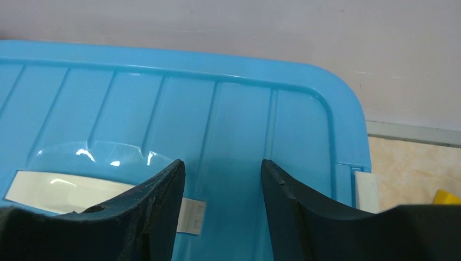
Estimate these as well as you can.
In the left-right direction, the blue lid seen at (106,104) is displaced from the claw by 8.8 cm to the left.
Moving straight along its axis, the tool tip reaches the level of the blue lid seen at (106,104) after 4.6 cm.
